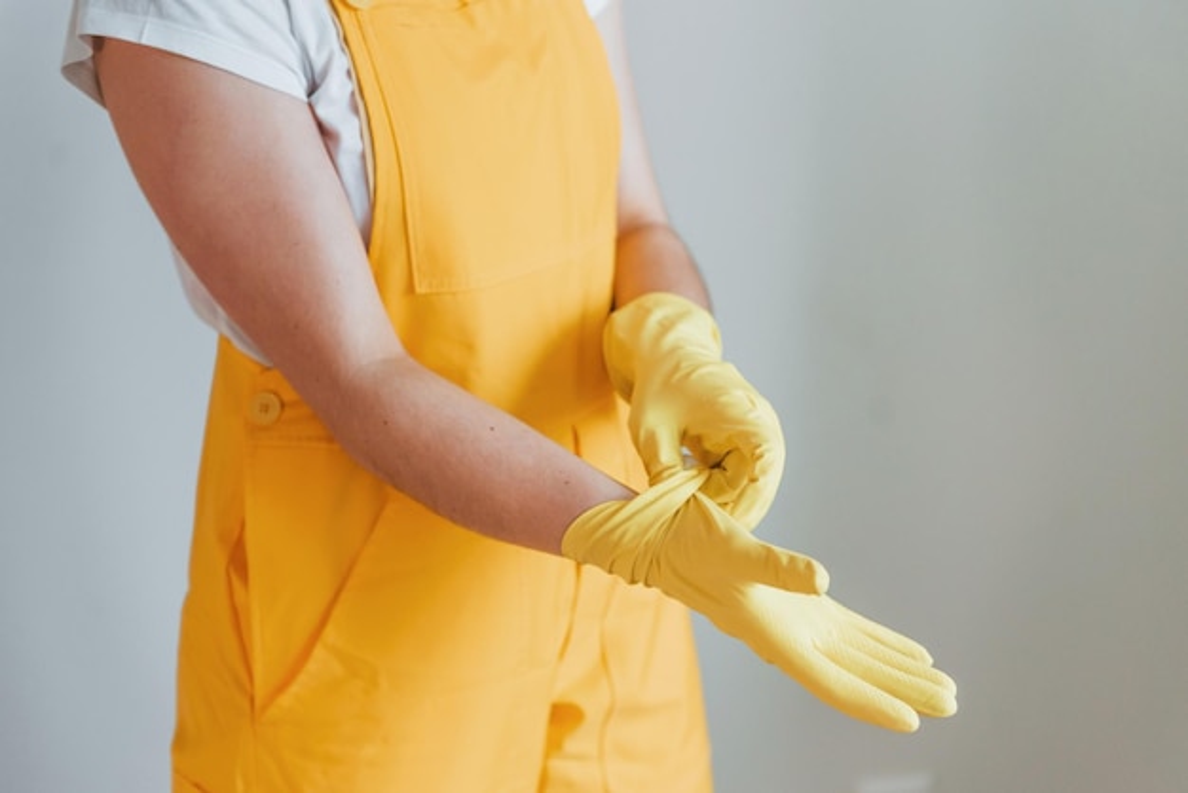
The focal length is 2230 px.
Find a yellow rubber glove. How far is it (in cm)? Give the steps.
Pixel: (763, 600)
Opposite edges: (600, 505), (949, 714)
Size in the image = sqrt((949 - 600)^2 + (714 - 505)^2) = 407 px
Actual size: about 24.0 cm
Depth = focal length * actual size / size in the image = 2230 * 24.0 / 407 = 131.5 cm
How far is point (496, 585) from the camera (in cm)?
146.3
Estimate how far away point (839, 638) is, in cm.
134.7
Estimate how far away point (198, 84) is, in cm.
133.7
